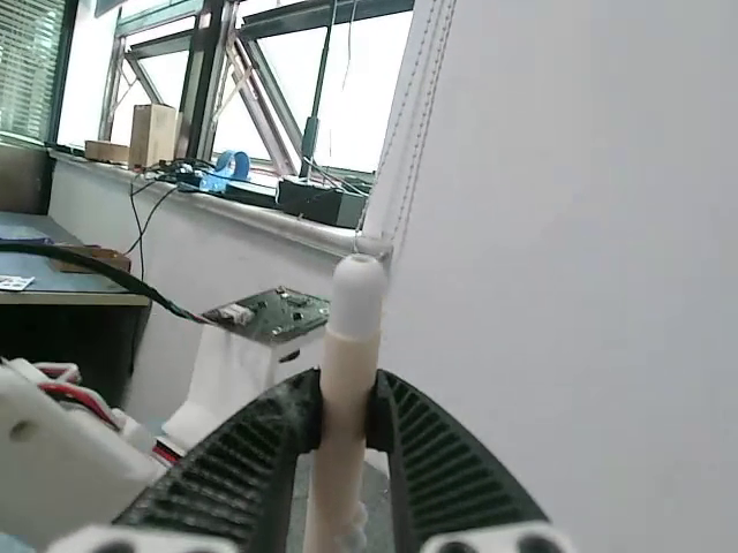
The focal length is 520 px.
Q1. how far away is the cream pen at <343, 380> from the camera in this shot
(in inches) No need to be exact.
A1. ~5 in.

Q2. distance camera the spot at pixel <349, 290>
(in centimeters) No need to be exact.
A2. ~12 cm.

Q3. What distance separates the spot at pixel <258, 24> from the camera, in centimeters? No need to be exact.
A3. ~116 cm.

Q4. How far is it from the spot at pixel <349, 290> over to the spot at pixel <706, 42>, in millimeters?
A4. ~413 mm.

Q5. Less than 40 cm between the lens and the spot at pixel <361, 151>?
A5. No.

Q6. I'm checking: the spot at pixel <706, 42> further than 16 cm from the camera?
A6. Yes.

